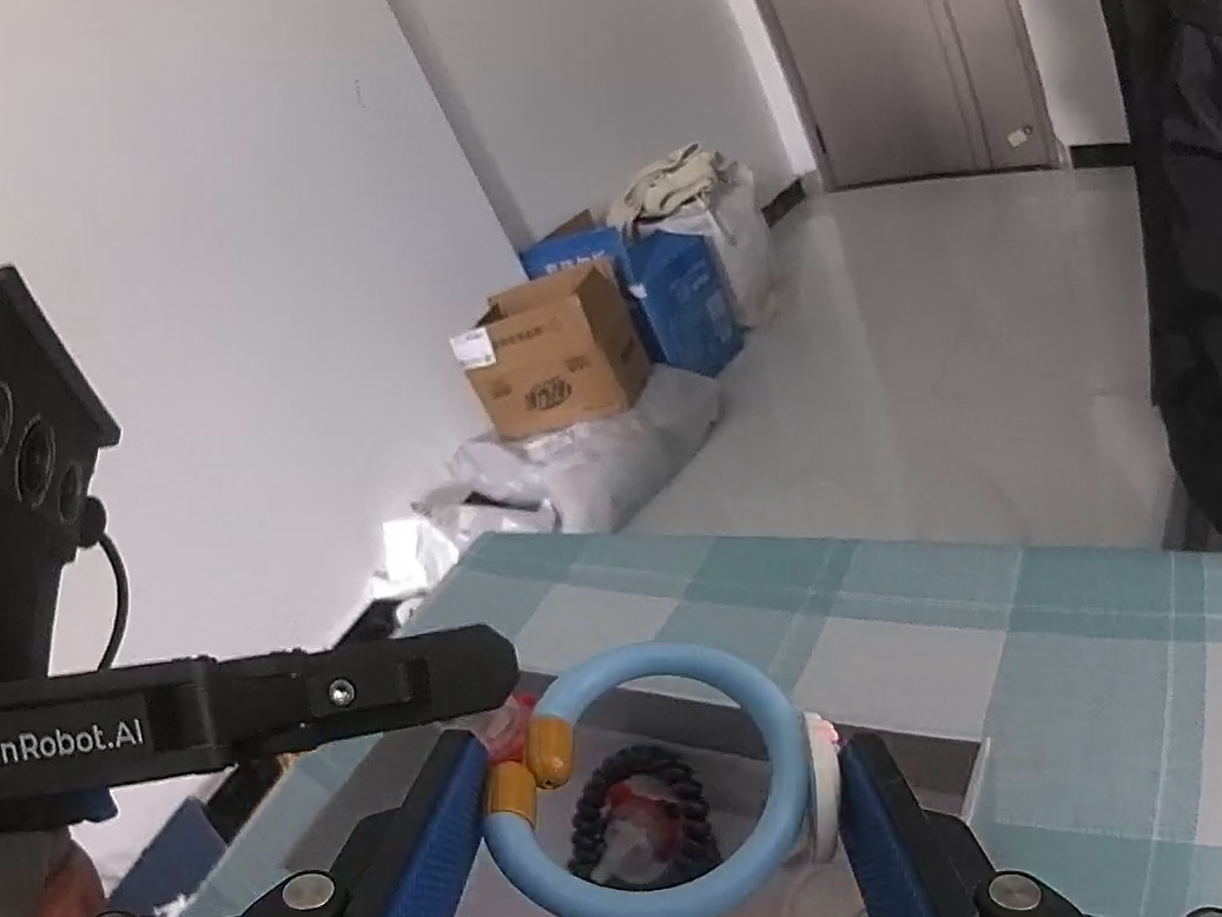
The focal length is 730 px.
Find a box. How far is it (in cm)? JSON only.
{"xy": [552, 353], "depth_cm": 113.0}
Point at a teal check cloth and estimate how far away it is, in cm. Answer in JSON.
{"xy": [1187, 730], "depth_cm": 17.4}
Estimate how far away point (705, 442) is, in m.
1.259
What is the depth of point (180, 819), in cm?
81.4
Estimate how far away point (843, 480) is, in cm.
104.5
